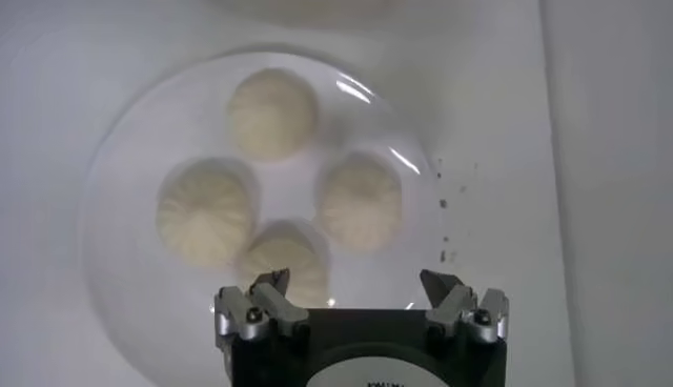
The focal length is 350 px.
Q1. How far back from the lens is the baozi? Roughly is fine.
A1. Approximately 13 in.

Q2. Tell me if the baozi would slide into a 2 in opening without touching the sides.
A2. No.

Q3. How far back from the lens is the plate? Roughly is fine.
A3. It's 11 in away.

